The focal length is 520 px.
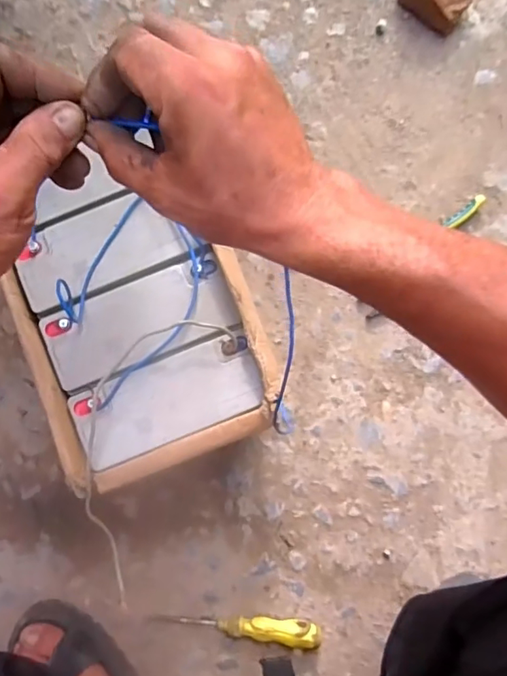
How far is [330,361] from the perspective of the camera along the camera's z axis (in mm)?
656

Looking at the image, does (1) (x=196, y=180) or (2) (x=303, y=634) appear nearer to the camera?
(1) (x=196, y=180)

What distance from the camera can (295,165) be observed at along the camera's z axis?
268mm

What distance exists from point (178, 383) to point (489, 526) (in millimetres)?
433

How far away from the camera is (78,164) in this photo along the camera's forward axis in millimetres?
305

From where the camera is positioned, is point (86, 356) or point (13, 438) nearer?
point (86, 356)

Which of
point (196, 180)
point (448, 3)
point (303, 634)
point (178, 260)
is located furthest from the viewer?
point (448, 3)

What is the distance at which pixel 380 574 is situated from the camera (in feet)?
2.011

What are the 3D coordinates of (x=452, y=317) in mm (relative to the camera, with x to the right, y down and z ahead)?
(96, -9, 261)

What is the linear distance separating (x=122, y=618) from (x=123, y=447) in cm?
27.9

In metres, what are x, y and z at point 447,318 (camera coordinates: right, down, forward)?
(0.094, -0.008, 0.263)

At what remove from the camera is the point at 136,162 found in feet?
0.909

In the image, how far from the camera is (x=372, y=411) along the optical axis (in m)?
0.647

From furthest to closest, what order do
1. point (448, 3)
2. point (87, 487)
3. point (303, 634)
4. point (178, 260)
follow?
point (448, 3) → point (303, 634) → point (178, 260) → point (87, 487)

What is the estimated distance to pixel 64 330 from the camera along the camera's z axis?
469mm

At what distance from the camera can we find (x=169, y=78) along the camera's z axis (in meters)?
0.239

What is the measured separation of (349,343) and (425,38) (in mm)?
406

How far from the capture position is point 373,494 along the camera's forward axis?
2.068ft

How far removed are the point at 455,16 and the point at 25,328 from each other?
640mm

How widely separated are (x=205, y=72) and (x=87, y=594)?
0.585m

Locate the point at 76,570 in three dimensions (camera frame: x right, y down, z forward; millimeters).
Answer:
(-218, 287, 603)

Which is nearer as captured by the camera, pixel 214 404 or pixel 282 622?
pixel 214 404

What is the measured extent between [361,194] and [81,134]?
15.1cm
